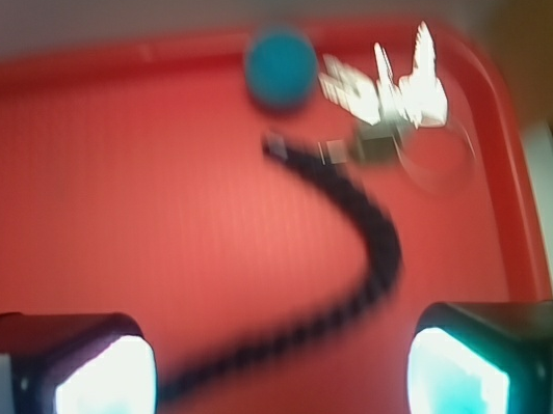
- Depth reading at pixel (158, 287)?
(1) 19 centimeters (2) 9 centimeters (3) 5 centimeters (4) 2 centimeters
- (1) 19 centimeters
- I'd like to know the distance between pixel (97, 294) and pixel (95, 171).
(1) 28 centimeters (2) 7 centimeters (3) 14 centimeters (4) 4 centimeters
- (2) 7 centimeters
- Tell me the distance from the camera to pixel (505, 94).
(1) 14 centimeters (2) 10 centimeters (3) 20 centimeters (4) 7 centimeters
- (3) 20 centimeters
- Between pixel (232, 212) and pixel (189, 195), how far is it?
(1) 3 centimeters (2) 1 centimeter
- (1) 3 centimeters
